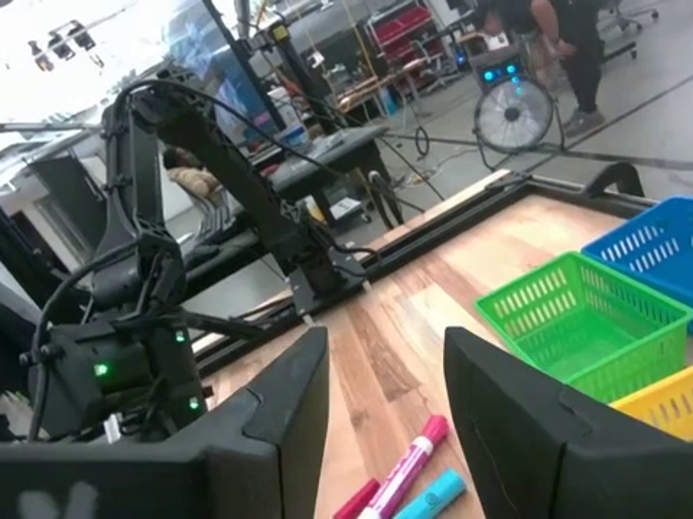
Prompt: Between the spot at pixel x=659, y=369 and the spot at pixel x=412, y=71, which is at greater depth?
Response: The spot at pixel x=412, y=71.

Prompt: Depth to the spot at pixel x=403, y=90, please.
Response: 14.0 ft.

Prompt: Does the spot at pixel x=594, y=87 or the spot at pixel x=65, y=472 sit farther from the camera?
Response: The spot at pixel x=594, y=87.

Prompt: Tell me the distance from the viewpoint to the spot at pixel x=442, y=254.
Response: 2.4 ft.

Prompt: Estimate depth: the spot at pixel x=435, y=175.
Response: 12.5 ft.

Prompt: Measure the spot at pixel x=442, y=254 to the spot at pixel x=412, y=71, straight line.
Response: 12.8 ft.

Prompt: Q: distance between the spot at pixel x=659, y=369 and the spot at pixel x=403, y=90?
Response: 14.0 ft.

